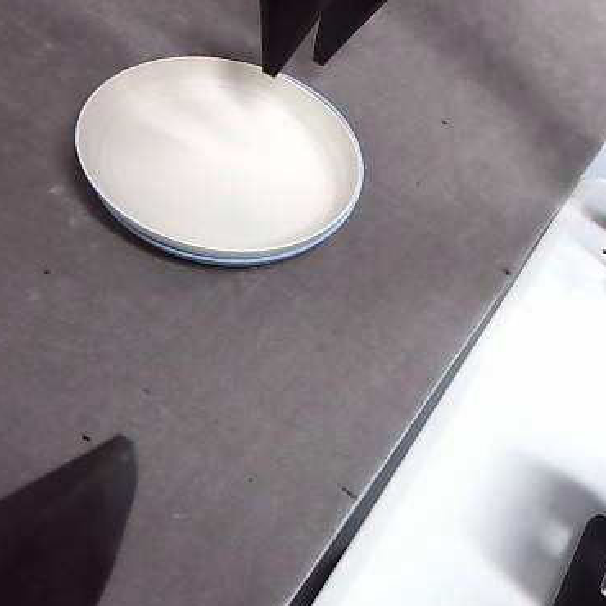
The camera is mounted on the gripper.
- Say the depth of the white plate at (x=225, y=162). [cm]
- Estimated at 57.4 cm.
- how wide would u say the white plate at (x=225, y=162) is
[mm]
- I'd put it at 202 mm.
